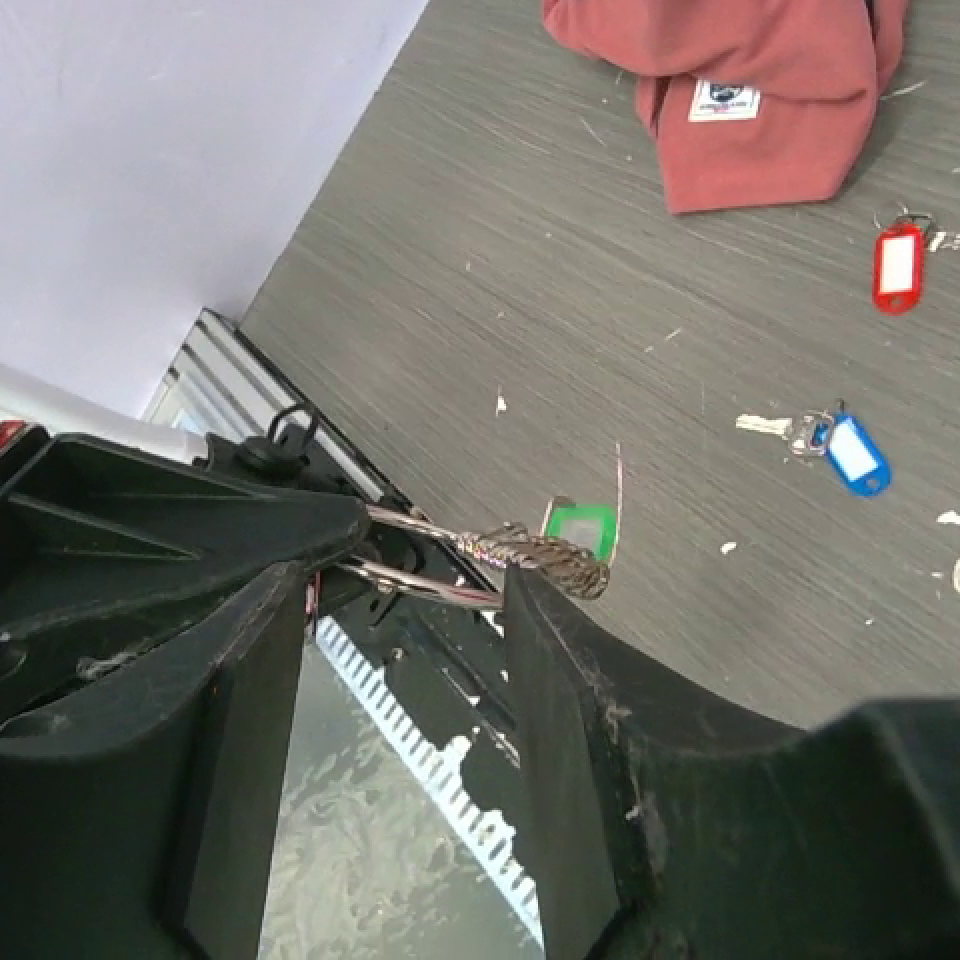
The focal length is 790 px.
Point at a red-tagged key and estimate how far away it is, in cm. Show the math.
Position in the image: (901, 245)
Endpoints: (900, 223), (900, 313)
Span in the image = 313 - 223 = 90 px
Real span: about 4.9 cm
Depth = focal length * real span / span in the image = 790 * 4.9 / 90 = 43.0 cm
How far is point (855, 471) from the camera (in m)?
0.41
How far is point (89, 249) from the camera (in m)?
0.72
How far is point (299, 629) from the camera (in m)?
0.14
